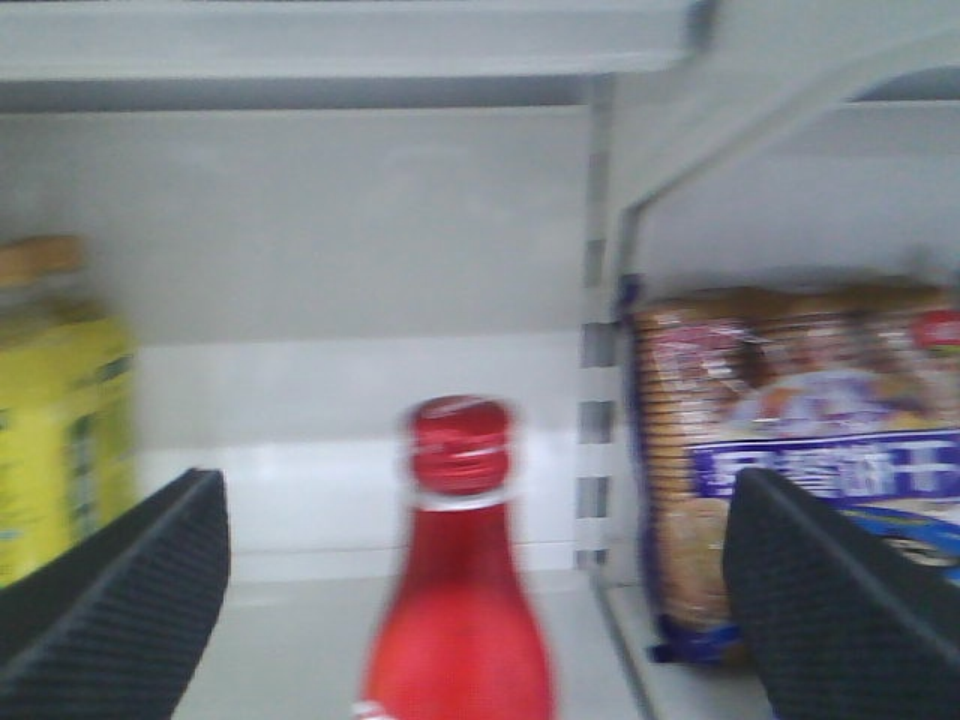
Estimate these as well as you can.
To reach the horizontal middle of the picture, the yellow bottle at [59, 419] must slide right.
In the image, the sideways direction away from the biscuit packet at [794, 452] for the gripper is left.
